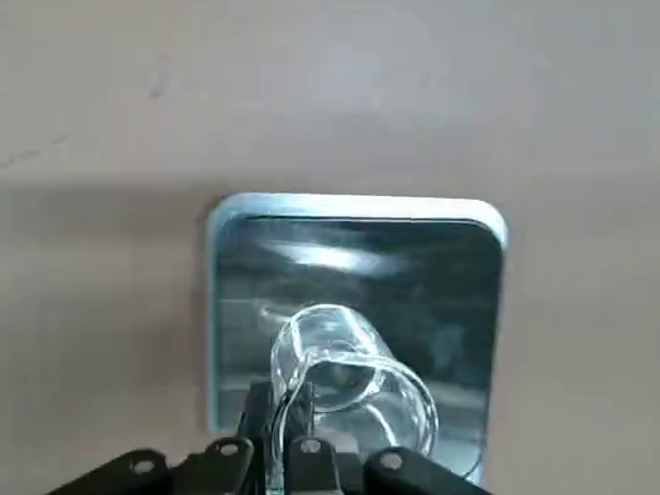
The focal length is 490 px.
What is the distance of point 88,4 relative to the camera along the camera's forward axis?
21.2cm

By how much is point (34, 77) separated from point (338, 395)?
7.73 inches

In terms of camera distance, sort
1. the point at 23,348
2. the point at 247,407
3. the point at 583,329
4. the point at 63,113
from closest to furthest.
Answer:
the point at 247,407
the point at 63,113
the point at 23,348
the point at 583,329

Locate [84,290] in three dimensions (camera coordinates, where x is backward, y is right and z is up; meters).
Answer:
(-0.240, -0.123, -0.022)

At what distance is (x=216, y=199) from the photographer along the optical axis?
0.24 m

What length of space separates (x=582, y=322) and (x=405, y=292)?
0.11m

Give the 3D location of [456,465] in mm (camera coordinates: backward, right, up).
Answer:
(-259, 66, -114)

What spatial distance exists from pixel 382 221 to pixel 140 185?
11.8 cm

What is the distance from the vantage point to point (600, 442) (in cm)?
28.9

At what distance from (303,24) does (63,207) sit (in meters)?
0.14

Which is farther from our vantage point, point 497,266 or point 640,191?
point 640,191

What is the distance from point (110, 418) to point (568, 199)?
26.7cm

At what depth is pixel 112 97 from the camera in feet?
0.73

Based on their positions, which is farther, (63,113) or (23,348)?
(23,348)

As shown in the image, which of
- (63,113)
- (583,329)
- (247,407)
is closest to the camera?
(247,407)

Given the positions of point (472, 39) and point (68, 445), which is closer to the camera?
point (472, 39)

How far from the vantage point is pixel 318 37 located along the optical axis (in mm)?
226

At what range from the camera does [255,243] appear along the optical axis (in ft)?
0.74

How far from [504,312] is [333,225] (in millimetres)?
110

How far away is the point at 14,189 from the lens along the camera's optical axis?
8.90 inches

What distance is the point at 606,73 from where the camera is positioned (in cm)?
24.4

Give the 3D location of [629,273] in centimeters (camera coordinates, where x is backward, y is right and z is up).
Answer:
(-26.8, 16.2, -1.4)

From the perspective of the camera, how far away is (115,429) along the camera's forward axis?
0.842 ft
